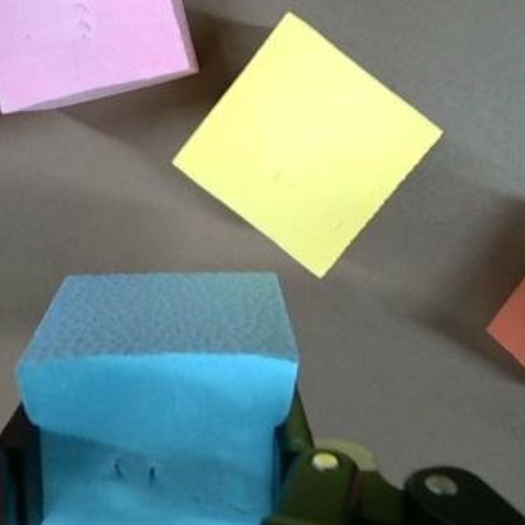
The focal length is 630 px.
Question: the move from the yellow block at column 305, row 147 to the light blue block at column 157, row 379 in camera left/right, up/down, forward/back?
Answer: Left 41 mm, down 51 mm, back 73 mm

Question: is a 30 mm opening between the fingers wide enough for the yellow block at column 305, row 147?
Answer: No

